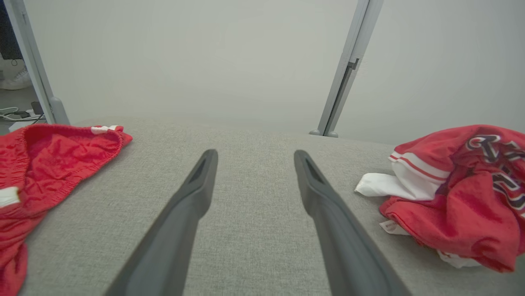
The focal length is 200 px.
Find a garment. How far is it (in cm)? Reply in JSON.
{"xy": [459, 193], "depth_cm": 18.9}
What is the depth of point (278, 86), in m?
0.659
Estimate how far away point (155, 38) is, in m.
0.591
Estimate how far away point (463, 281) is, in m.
0.192
